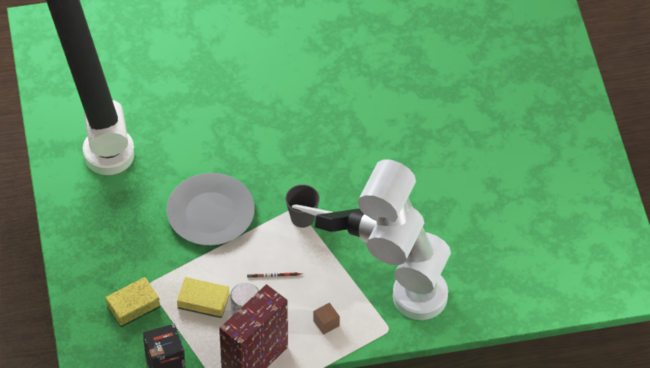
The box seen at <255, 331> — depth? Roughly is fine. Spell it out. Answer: sixteen feet
